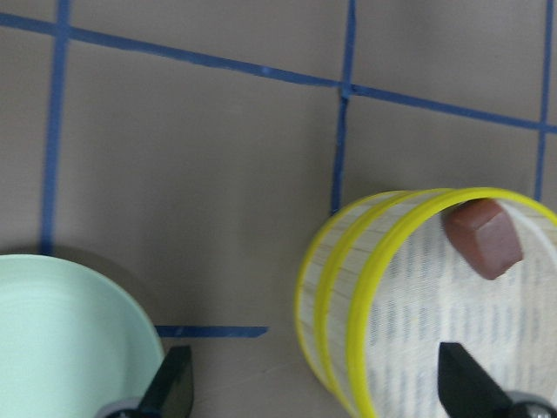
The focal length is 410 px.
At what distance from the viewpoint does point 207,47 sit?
0.346 metres

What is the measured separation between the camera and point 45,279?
31.2 centimetres

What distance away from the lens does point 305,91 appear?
37.1 cm

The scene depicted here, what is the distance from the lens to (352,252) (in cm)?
29.8

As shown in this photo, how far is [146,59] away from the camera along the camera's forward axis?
0.333 meters

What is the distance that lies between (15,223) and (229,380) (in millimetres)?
222

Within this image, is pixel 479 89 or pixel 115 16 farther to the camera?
pixel 479 89

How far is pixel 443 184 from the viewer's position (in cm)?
41.7

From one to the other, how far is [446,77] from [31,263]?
1.339 feet

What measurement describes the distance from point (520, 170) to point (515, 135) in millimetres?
38

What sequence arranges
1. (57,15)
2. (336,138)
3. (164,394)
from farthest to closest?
1. (336,138)
2. (57,15)
3. (164,394)

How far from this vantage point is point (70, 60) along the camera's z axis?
1.044 ft

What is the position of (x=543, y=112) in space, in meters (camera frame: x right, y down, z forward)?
(0.285, -0.106, 0.447)

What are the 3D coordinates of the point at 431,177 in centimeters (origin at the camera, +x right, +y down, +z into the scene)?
(14.8, -3.2, 41.3)

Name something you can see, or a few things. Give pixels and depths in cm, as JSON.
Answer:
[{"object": "bun", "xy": [483, 238], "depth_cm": 31.3}]

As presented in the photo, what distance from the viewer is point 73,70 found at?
0.319m

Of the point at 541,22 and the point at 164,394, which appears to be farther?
the point at 541,22

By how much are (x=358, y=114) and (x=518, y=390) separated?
27.7 cm
